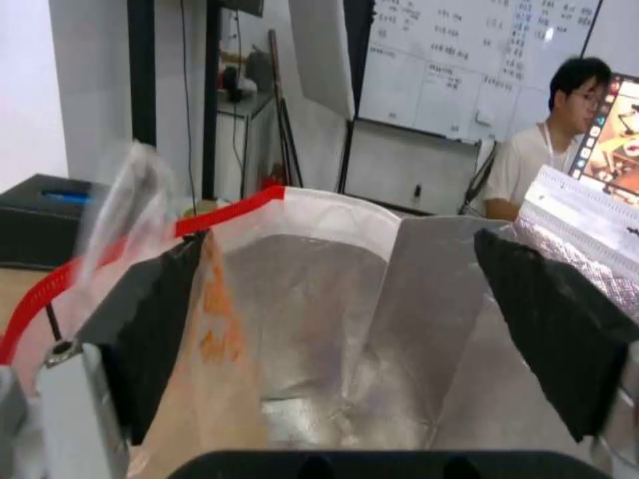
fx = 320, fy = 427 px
Operator: Could you estimate how much farther point [392, 34] is from the camera than point [617, 405]?
Robot: 2.37 meters
Operator: Point [46, 209] and point [566, 39]: which one is nearer to the camera?
Robot: point [46, 209]
Operator: Depth ordering question: point [43, 252] in front of point [442, 103] relative to the camera? Reply YES or NO.
Robot: YES
